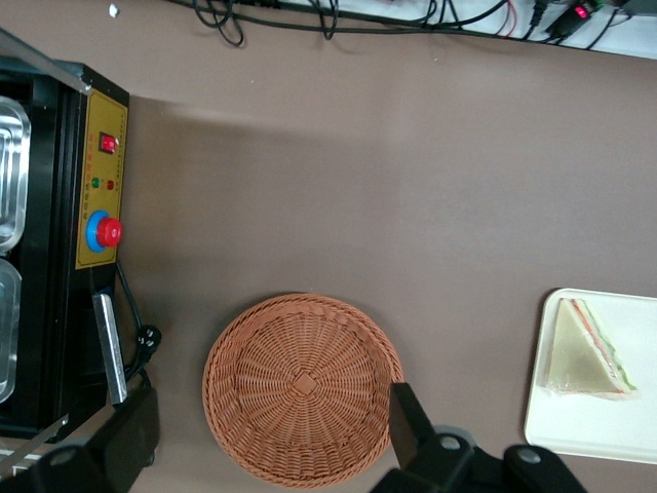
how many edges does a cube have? a cube has 12 edges.
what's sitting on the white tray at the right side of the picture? it's a sandwich half in clear wrapping.
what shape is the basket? round, like a circle
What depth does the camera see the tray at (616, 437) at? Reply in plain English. As far as I can tell, the tray at (616, 437) is 63.4 centimetres from the camera.
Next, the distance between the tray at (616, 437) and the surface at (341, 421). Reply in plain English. The tray at (616, 437) and the surface at (341, 421) are 44.2 centimetres apart.
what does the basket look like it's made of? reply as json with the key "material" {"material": "wicker"}
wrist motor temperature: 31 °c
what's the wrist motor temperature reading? 31 °c
